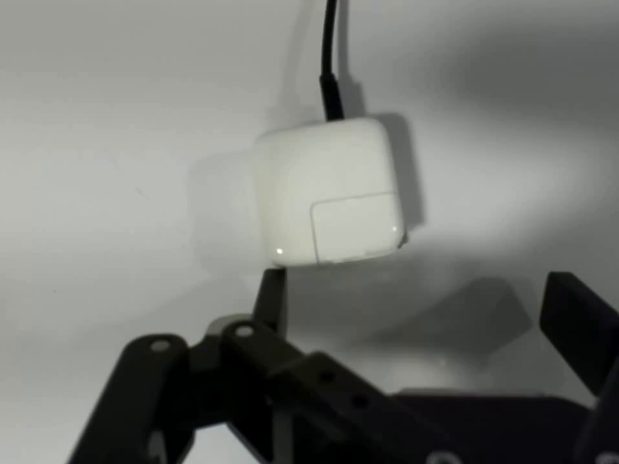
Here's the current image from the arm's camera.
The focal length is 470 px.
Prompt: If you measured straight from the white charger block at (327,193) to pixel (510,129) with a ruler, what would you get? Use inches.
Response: Estimated: 3.2 in.

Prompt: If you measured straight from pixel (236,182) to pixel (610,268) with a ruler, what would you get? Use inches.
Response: Estimated: 5.6 in.

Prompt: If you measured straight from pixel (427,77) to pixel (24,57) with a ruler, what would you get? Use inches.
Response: Estimated: 6.1 in.

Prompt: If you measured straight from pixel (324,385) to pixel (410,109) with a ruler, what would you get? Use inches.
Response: Estimated: 4.9 in.

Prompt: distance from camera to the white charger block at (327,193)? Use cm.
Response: Somewhere near 14.7 cm.

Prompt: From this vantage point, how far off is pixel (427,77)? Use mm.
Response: 180 mm or so.

